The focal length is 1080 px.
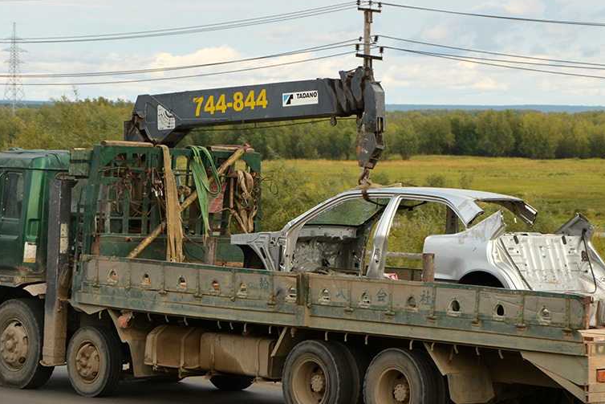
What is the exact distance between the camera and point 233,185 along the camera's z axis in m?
13.9

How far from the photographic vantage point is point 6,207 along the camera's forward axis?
13.1 meters

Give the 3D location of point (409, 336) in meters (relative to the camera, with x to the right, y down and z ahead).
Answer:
(0.94, 1.19, 9.53)

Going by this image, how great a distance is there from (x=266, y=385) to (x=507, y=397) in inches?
185

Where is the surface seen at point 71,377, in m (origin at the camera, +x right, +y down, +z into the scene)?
(-2.63, 2.01, 12.54)

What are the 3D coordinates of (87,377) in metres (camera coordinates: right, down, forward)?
(-2.43, 1.98, 12.43)

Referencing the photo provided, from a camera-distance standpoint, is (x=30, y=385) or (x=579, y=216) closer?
(x=579, y=216)

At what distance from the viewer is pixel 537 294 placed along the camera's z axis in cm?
866

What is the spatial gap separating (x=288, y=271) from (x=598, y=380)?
153 inches

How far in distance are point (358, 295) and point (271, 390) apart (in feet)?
13.8

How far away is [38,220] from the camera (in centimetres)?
1293

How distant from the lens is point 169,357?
11954 millimetres

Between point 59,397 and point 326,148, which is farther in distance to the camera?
point 326,148

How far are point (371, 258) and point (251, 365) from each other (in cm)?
184

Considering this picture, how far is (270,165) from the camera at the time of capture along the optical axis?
44019 millimetres

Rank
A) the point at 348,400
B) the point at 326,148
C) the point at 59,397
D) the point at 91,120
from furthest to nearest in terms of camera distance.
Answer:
the point at 326,148
the point at 91,120
the point at 59,397
the point at 348,400

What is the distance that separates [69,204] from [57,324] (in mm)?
1392

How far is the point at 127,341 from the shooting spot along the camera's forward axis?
39.6 ft

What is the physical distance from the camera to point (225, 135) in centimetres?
4242

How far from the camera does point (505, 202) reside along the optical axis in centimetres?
1067

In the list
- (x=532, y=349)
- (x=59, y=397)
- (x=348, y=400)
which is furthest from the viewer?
(x=59, y=397)

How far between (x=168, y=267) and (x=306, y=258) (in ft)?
4.78
